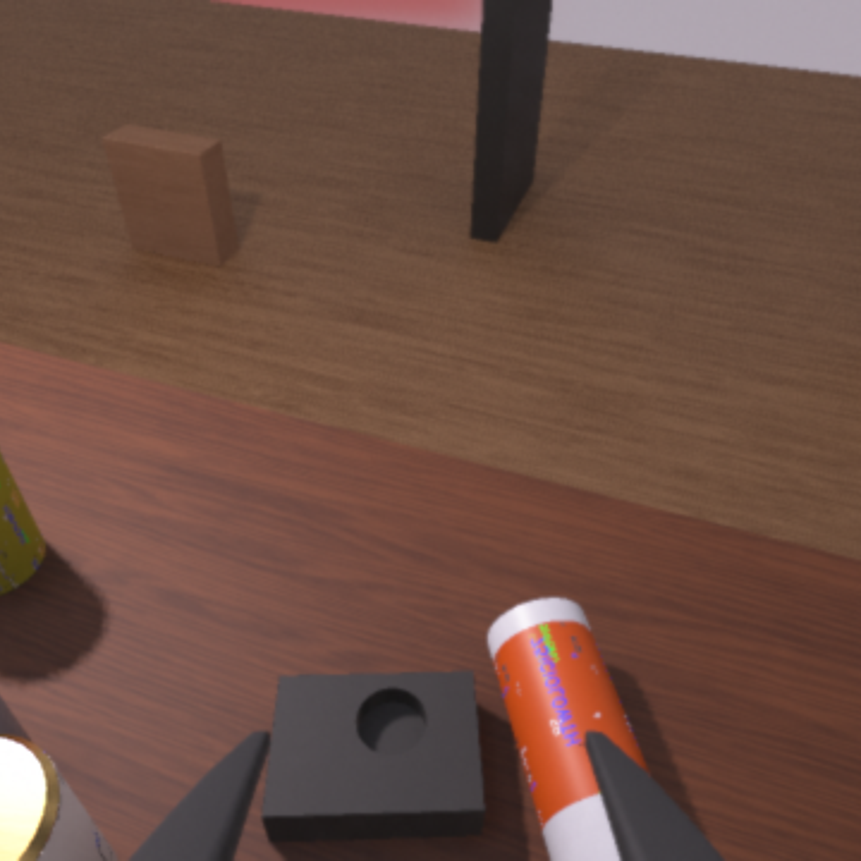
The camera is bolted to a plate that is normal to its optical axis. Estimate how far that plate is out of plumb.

42°

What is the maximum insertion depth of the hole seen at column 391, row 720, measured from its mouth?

1.6 cm

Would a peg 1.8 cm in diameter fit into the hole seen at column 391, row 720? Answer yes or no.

Yes

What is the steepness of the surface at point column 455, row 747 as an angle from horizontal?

0°

